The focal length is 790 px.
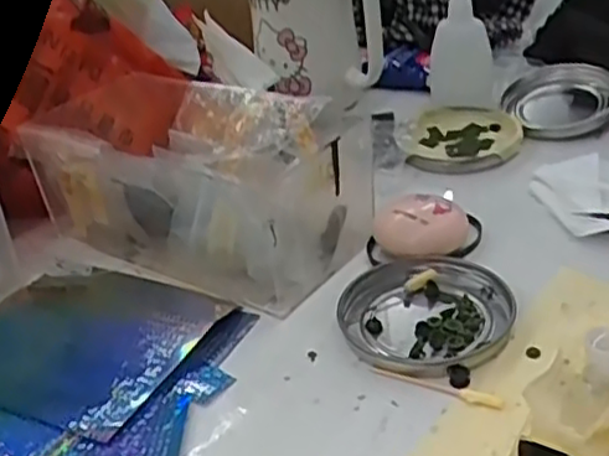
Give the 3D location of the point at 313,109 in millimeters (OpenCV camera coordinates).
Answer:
(5, -62, 414)

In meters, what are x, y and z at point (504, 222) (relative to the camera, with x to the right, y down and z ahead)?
(0.109, -0.003, 0.429)

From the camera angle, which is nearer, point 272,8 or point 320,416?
point 320,416

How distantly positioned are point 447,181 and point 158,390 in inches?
8.91

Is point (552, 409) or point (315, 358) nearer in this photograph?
point (552, 409)

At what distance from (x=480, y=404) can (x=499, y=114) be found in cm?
26.8

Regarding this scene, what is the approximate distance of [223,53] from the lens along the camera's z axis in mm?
537

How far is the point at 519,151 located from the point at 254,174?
18.4 cm

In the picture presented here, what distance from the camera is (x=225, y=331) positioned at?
14.89 inches

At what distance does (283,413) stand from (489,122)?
11.09 inches

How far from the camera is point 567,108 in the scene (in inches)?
23.30

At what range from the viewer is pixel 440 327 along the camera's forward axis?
0.36 meters

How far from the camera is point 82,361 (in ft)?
1.21

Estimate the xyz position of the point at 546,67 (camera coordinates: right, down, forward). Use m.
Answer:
(0.175, -0.116, 0.567)

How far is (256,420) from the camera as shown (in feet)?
1.08

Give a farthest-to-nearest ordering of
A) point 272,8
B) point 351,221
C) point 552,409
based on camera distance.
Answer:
point 272,8 → point 351,221 → point 552,409

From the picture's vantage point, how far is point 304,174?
14.49 inches

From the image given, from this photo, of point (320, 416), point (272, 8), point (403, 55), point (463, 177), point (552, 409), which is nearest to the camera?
point (552, 409)

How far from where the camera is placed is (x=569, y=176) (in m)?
0.45

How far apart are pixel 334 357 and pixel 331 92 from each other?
0.27m

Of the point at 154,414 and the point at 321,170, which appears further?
the point at 321,170

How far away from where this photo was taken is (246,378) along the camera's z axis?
1.149 feet

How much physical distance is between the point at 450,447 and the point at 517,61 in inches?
14.47
